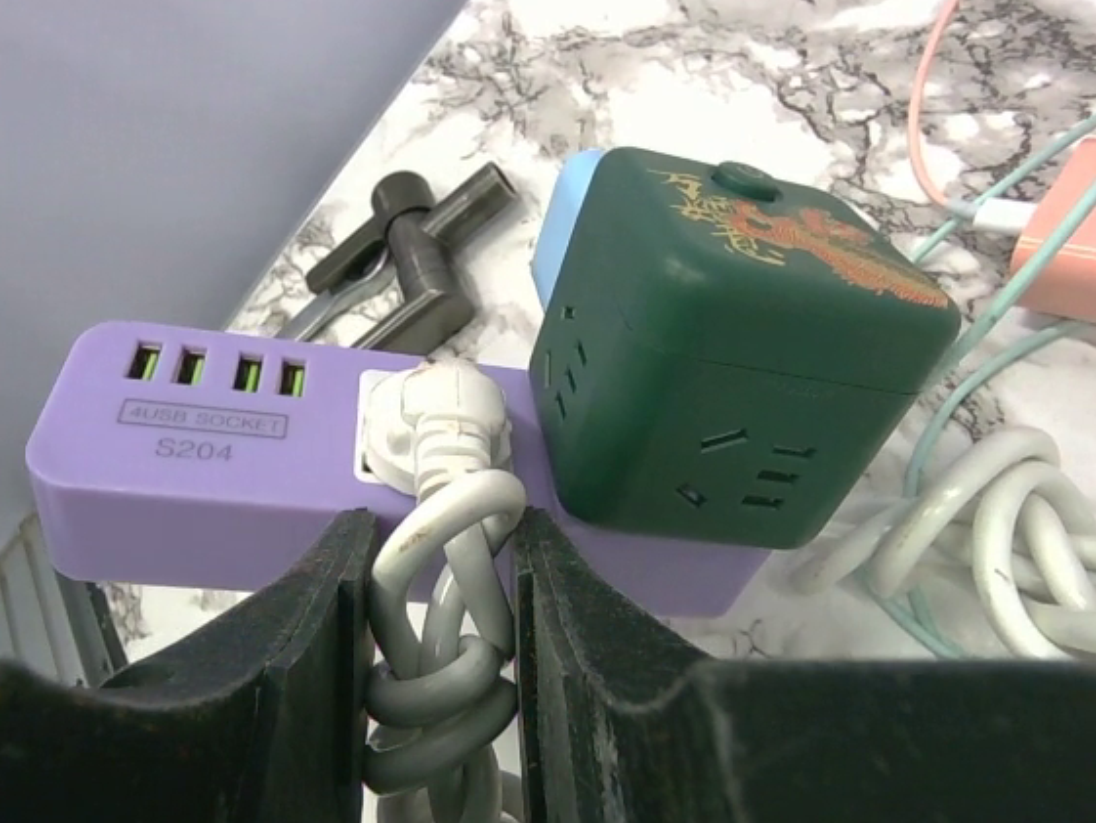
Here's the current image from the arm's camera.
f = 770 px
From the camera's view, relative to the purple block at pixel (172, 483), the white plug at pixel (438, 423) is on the right.
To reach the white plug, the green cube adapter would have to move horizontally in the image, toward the left.
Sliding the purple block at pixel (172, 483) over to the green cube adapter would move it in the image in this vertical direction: up.
